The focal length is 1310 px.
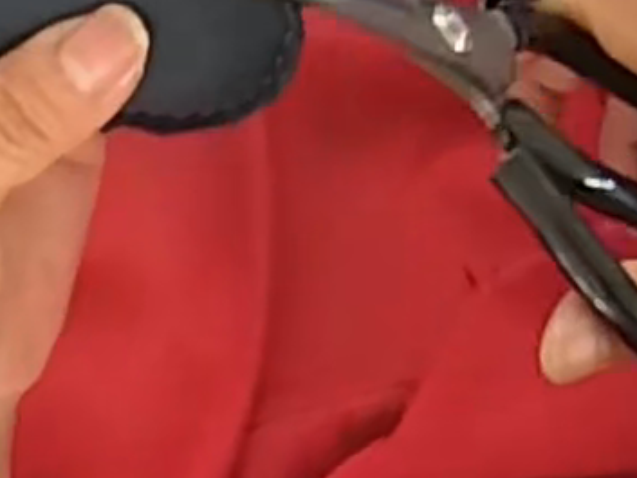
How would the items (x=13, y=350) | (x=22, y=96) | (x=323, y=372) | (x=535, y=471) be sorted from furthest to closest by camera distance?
(x=323, y=372) → (x=535, y=471) → (x=13, y=350) → (x=22, y=96)

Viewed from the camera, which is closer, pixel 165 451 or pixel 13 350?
pixel 13 350

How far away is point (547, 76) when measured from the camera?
32.8 cm

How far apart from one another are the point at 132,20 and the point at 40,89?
0.02 metres

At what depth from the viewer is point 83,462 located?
1.276 ft

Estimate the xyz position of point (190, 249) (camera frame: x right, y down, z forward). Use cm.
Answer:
(-4.3, 0.4, 44.5)

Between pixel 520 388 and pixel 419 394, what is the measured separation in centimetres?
3.3

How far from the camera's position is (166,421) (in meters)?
0.40

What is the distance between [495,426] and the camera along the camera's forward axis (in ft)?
1.33

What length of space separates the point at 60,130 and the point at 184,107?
29 mm

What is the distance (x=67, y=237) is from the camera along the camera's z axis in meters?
0.31

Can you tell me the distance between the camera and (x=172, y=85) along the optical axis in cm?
27.1

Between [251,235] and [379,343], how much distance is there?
0.199 ft

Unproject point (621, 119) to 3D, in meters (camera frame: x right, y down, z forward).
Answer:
(0.078, -0.031, 0.336)

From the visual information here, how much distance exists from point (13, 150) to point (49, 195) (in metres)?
0.05

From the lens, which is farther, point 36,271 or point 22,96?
point 36,271

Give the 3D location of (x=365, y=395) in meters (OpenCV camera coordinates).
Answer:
(0.015, 0.051, 0.424)

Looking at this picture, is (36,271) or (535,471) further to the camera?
(535,471)

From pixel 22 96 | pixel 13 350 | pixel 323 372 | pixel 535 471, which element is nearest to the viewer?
pixel 22 96

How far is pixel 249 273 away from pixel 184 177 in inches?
1.76

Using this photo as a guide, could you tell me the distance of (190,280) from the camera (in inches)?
17.19

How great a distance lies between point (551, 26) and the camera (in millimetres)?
300

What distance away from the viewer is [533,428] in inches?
15.85
